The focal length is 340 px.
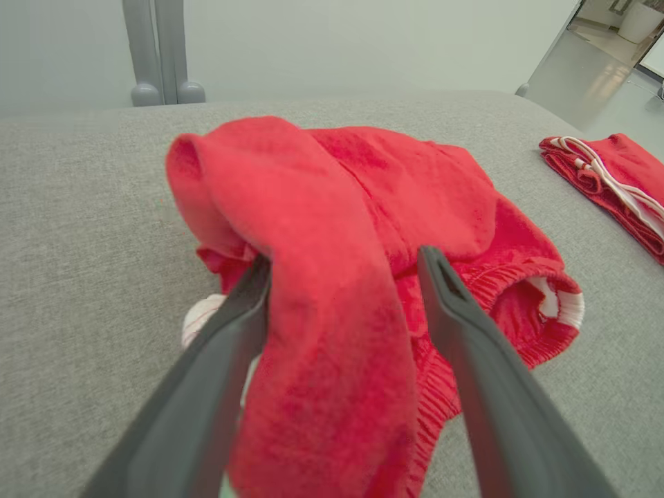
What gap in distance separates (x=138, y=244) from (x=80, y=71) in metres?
0.45

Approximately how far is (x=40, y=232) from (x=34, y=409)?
0.294 ft

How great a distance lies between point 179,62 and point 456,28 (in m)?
0.58

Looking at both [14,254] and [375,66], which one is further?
[375,66]

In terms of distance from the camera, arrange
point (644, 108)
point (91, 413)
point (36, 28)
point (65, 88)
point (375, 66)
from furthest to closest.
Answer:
point (644, 108), point (375, 66), point (65, 88), point (36, 28), point (91, 413)

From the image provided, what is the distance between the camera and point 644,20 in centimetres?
325.8

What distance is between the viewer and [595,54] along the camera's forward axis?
9.658ft

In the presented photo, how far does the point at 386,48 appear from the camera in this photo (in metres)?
0.67

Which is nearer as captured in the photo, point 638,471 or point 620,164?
point 638,471

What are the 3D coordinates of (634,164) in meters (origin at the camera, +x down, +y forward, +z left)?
(-0.091, 0.343, -0.327)

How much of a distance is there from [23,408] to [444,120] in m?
0.40

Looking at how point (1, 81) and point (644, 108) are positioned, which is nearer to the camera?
point (1, 81)

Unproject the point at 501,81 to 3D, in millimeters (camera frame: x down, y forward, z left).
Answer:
(-478, 924, -485)

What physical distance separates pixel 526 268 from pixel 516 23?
0.89 metres

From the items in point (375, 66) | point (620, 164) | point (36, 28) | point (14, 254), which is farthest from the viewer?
point (375, 66)

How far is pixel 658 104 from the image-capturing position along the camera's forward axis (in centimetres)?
240.8

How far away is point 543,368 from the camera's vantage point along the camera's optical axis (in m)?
0.19

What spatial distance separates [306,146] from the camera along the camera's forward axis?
12.9 cm

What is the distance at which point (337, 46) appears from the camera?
0.61 meters

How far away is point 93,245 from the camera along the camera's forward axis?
0.17 metres

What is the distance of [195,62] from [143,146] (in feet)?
1.23

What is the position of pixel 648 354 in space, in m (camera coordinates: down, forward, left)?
(0.071, 0.216, -0.213)

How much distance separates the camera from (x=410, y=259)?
0.16 m
